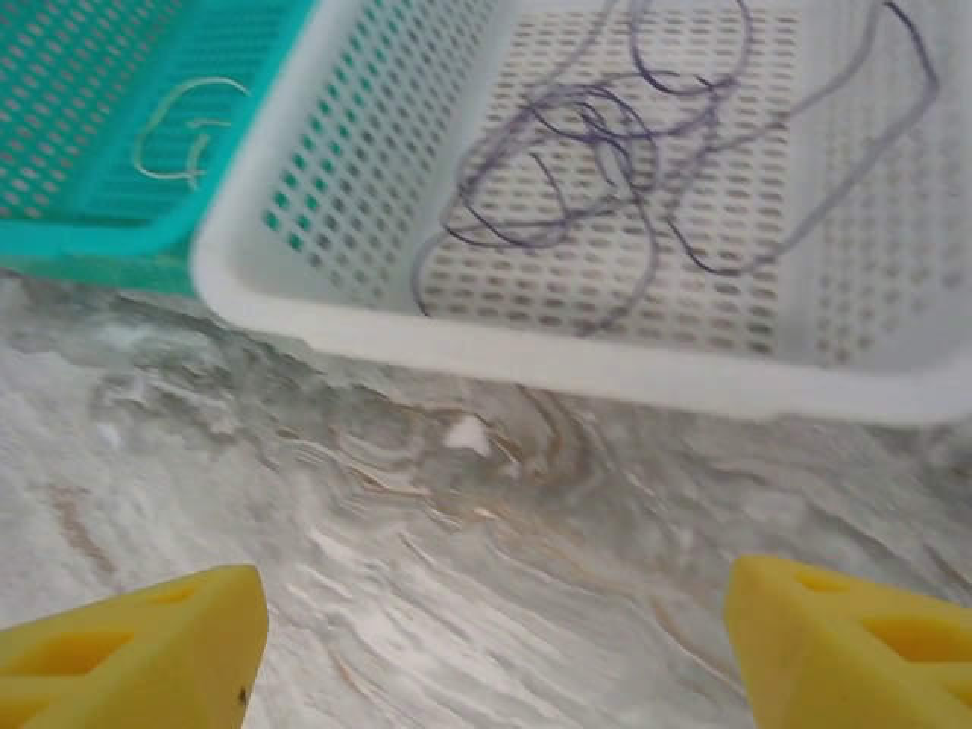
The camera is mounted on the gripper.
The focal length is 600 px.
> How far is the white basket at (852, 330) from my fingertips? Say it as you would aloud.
nineteen centimetres
